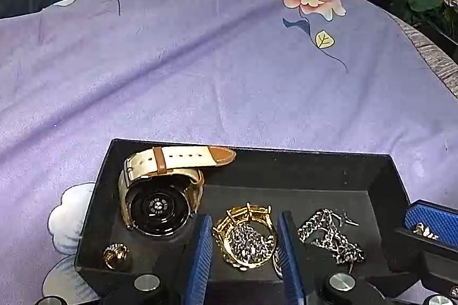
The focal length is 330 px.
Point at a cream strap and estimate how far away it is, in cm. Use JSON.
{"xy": [161, 159], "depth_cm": 17.5}
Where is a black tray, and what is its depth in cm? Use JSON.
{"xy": [300, 184], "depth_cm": 23.8}
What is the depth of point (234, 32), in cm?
38.2
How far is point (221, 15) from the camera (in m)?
0.376
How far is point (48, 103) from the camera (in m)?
0.236
